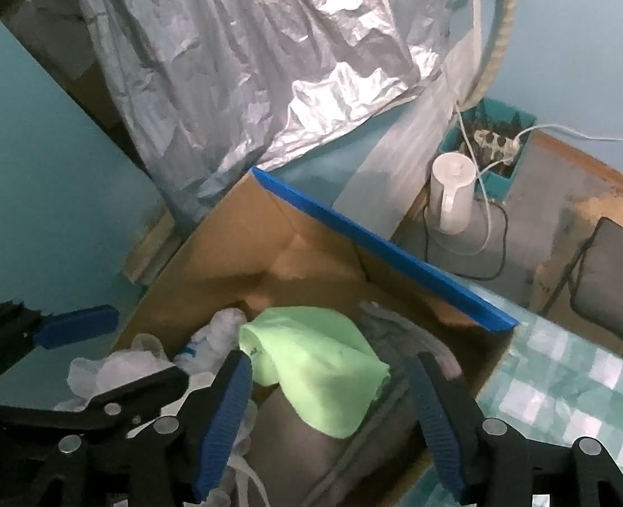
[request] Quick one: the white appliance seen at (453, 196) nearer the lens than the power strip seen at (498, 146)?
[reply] Yes
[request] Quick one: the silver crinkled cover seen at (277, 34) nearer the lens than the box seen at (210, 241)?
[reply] No
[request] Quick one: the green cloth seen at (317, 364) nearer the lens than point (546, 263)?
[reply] Yes
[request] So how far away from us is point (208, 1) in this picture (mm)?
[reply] About 257 mm from the camera.
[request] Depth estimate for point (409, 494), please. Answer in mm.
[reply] Approximately 222 mm.
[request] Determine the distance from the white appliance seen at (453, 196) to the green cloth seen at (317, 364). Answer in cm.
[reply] Best guess: 76.9 cm.
